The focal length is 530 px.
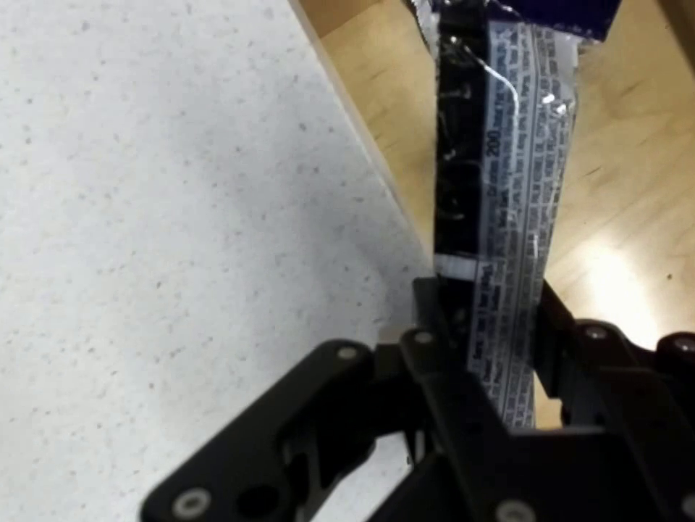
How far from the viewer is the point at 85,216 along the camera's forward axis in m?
0.225

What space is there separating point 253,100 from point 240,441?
0.469 feet

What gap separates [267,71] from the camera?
200 millimetres

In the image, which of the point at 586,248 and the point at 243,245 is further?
the point at 586,248

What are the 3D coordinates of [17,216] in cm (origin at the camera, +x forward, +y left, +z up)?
(23.1, 13.7, 1.9)

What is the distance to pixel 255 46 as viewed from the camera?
19.9 cm

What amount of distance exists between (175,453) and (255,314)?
7.2 centimetres

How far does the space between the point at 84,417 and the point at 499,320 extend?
0.617ft

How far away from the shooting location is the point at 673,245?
0.315 m

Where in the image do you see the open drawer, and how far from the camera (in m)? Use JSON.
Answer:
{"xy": [676, 217], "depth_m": 0.313}

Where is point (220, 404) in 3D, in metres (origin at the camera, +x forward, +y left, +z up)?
(0.223, 0.052, -0.059)

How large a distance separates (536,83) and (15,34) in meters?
0.207

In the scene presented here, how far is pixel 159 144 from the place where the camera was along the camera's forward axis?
213 mm

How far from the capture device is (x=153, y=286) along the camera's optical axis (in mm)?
222

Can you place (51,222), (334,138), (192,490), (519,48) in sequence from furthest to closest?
1. (51,222)
2. (334,138)
3. (519,48)
4. (192,490)

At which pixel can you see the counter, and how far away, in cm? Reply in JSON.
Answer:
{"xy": [133, 217], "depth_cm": 22.0}

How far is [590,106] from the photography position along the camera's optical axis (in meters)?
0.315

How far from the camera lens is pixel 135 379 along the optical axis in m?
0.230

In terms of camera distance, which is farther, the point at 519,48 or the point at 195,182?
the point at 195,182
